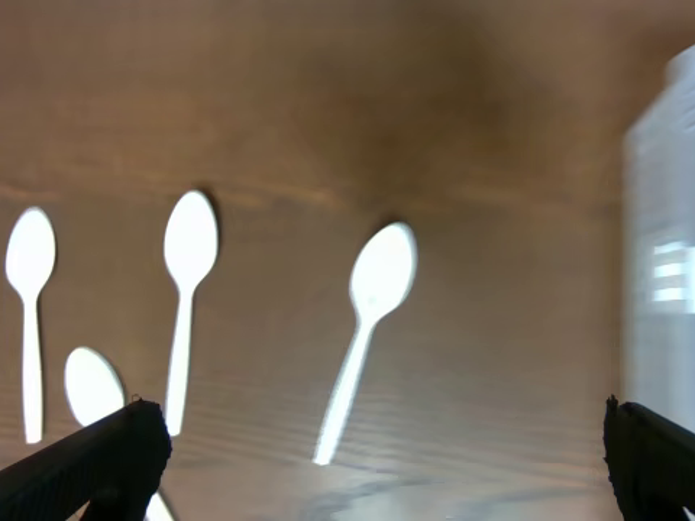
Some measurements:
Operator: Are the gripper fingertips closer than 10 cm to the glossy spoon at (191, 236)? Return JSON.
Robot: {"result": false}
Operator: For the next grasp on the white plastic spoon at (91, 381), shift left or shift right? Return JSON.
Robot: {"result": "left"}
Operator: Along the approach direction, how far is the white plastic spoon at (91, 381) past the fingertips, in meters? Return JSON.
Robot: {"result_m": 0.190}
